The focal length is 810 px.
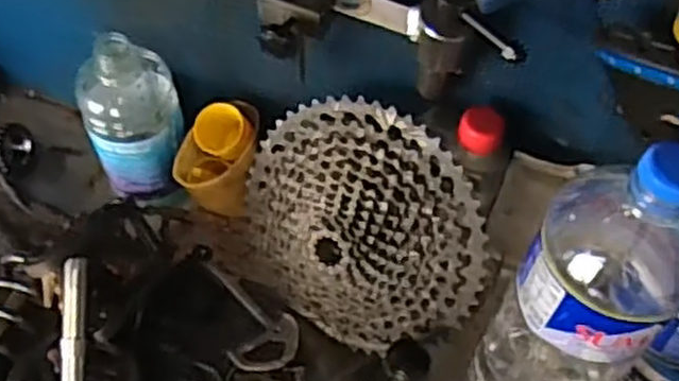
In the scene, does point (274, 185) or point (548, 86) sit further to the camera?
point (274, 185)

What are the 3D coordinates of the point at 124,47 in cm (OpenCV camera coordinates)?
(-15.4, -10.3, 58.8)

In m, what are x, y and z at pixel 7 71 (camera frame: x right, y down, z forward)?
(-0.308, -0.110, 0.761)

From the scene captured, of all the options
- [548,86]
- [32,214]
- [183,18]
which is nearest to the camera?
[548,86]

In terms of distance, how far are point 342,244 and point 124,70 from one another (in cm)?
20.6

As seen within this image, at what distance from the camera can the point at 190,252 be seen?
2.234 ft

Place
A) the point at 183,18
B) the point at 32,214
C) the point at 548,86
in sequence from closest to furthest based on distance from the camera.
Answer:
the point at 548,86 → the point at 183,18 → the point at 32,214

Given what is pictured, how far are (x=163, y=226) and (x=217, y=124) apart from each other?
4.25 inches

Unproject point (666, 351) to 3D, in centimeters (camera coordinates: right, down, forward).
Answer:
(22.0, 10.8, 53.9)

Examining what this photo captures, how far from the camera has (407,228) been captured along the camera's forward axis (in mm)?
563

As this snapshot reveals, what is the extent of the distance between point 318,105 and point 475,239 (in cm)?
14.8

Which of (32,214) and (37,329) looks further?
(32,214)

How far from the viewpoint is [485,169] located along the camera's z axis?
0.553m

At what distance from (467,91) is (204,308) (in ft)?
0.914

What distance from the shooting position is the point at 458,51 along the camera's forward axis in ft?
1.665

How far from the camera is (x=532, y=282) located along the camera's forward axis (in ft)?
1.473

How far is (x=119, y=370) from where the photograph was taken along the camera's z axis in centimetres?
61.3

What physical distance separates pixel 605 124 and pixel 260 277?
30.1 centimetres

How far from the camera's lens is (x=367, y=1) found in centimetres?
50.4

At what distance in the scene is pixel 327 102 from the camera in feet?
1.912

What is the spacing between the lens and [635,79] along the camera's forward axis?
46.5 cm

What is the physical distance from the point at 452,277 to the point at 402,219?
55 mm

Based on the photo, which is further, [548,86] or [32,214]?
[32,214]
